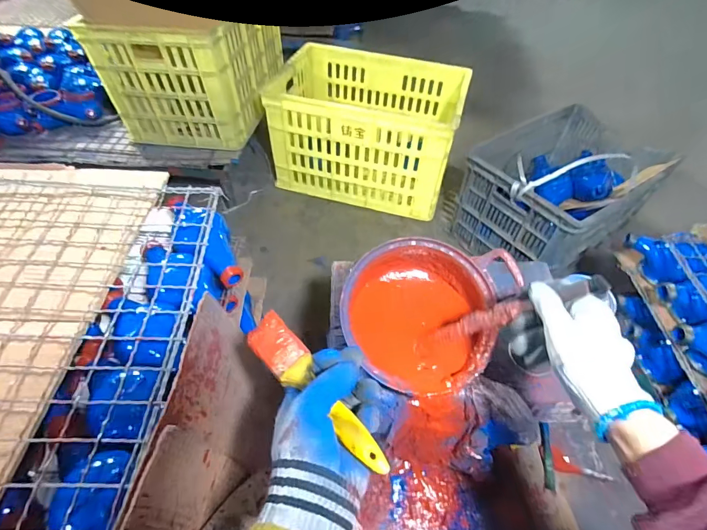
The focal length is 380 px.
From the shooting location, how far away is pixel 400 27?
245.9 centimetres

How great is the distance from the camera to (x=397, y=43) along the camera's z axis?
2.516m

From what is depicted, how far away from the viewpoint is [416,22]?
2.419 metres

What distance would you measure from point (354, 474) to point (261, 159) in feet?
3.979

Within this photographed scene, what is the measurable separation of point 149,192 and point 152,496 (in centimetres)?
43.9

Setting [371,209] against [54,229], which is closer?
[54,229]

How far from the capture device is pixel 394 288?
56.9cm

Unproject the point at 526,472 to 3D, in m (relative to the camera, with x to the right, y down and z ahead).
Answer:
(0.311, 0.374, 0.688)

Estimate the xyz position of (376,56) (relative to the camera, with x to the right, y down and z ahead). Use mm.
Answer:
(71, -649, 1189)

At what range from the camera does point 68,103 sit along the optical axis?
114.2 cm

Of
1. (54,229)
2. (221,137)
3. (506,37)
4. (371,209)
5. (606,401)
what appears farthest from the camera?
(506,37)

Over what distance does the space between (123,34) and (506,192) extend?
3.148ft

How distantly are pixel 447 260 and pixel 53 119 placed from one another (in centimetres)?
125.9

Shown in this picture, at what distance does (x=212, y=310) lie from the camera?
16.56 inches

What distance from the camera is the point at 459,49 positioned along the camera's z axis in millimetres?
2382

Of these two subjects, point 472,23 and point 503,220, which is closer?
point 503,220

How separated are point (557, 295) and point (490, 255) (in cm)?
15.3

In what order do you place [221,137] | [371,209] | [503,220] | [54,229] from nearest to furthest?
[54,229] → [503,220] → [221,137] → [371,209]

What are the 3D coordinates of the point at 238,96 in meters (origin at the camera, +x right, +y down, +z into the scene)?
(-0.314, -0.461, 1.042)

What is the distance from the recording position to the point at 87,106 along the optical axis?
1.150 m

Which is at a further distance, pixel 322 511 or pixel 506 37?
pixel 506 37

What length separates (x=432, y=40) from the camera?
7.985 feet

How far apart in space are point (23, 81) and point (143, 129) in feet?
1.686
